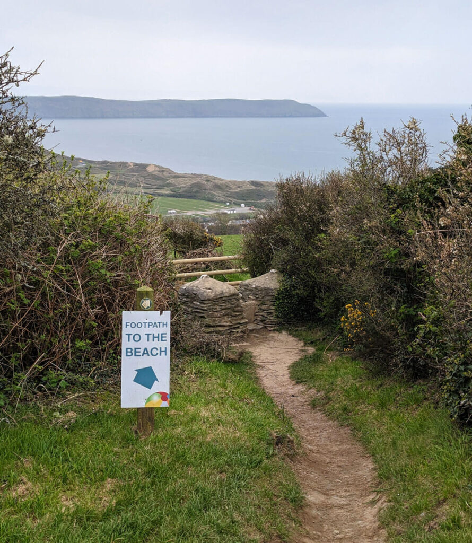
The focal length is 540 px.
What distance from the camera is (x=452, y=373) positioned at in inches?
213

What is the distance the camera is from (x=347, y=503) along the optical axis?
548cm

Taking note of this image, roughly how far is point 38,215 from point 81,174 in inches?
118

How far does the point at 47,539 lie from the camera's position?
150 inches

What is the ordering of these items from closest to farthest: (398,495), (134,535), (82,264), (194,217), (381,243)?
1. (134,535)
2. (398,495)
3. (82,264)
4. (381,243)
5. (194,217)

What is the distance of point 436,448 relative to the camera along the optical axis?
532 cm

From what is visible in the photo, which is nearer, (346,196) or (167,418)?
(167,418)

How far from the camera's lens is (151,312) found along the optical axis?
5.40 m

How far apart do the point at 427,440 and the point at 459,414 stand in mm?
506

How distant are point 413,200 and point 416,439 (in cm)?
373

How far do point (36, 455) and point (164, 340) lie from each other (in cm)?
156

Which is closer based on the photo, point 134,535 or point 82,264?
point 134,535

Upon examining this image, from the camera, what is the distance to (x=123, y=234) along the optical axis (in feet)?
25.0

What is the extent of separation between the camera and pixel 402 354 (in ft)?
25.7

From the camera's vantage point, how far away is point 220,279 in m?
18.5

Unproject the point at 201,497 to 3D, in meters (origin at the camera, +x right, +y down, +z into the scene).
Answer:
(-0.30, 1.95, 4.64)

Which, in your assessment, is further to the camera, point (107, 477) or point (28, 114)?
point (28, 114)

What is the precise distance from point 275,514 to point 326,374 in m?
4.98

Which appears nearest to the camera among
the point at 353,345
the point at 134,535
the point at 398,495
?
the point at 134,535

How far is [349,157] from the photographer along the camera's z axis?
10.5m

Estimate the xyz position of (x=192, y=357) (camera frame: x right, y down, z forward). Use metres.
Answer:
(-0.72, 1.42, 8.85)

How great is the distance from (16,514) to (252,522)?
1859 mm

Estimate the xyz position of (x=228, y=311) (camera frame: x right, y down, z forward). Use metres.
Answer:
(-0.17, 0.89, 12.05)
